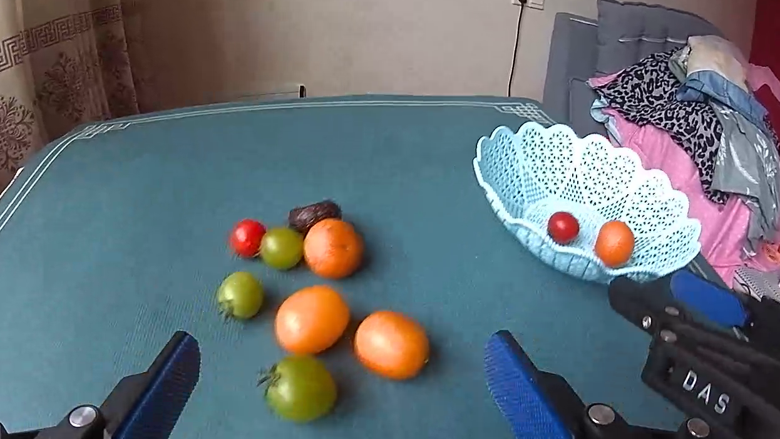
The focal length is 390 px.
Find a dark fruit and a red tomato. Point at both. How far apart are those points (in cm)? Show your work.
Dark fruit: pixel (303, 218), depth ≈ 27.7 cm
Red tomato: pixel (243, 240), depth ≈ 26.8 cm
Gap across the image ≈ 4.5 cm
Depth gap = 27.7 − 26.8 = 0.9 cm
Distance = √(gap across the image² + depth gap²) = √(4.5² + 0.9²) = 4.6 cm
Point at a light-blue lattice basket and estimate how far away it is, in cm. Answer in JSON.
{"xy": [532, 172], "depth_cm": 35.3}
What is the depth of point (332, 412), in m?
0.191
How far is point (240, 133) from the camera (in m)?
0.451
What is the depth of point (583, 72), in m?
1.388
